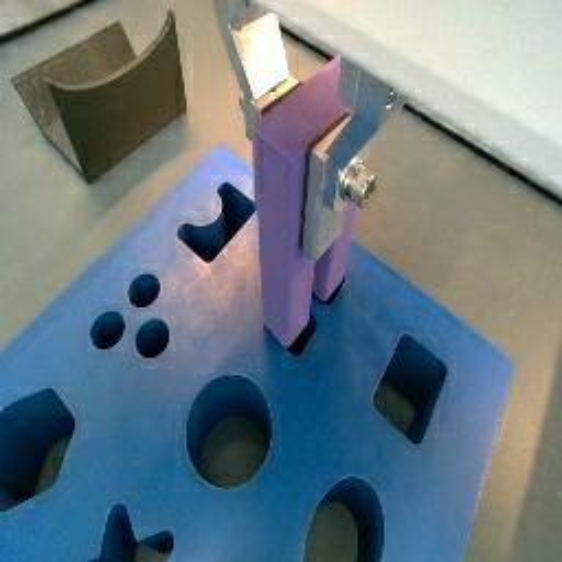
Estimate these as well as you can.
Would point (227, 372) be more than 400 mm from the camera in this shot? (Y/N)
N
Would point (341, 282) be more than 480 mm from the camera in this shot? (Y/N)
N
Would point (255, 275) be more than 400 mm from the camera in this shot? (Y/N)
N
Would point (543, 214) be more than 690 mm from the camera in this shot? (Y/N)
N
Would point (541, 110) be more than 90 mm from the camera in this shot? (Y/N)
N
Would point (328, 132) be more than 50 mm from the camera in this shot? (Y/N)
Y
